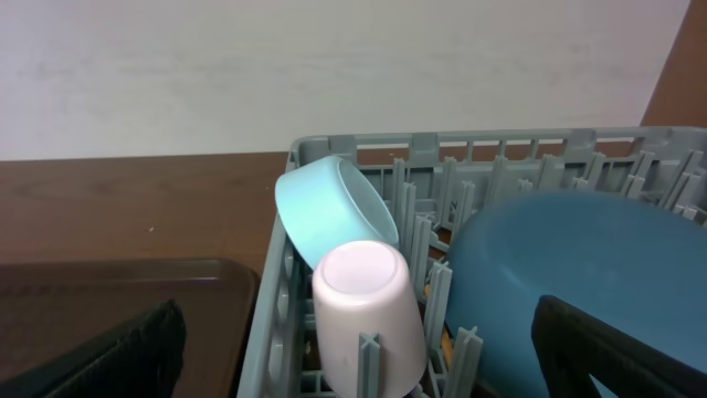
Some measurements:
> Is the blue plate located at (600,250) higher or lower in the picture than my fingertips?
The blue plate located at (600,250) is higher in the picture.
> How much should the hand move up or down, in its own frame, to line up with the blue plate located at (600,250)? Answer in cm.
In the gripper frame, the vertical correction needed to align with the blue plate located at (600,250) is 5.1 centimetres down.
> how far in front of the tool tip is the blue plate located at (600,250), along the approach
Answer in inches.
The blue plate located at (600,250) is 4.6 inches ahead.
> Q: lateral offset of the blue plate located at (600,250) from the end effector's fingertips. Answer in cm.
Approximately 15.6 centimetres right.
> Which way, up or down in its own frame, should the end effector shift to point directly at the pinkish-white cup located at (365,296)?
To aim directly at the pinkish-white cup located at (365,296), the end effector must shift, in its own frame, down.
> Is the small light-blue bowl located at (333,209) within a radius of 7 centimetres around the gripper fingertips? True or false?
false
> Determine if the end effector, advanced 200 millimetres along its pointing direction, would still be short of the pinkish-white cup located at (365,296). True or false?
false
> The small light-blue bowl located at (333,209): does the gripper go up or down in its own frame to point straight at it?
In the gripper frame, pointing straight at the small light-blue bowl located at (333,209) requires the gripper to move down.
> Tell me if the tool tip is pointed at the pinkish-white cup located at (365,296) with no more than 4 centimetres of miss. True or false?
false
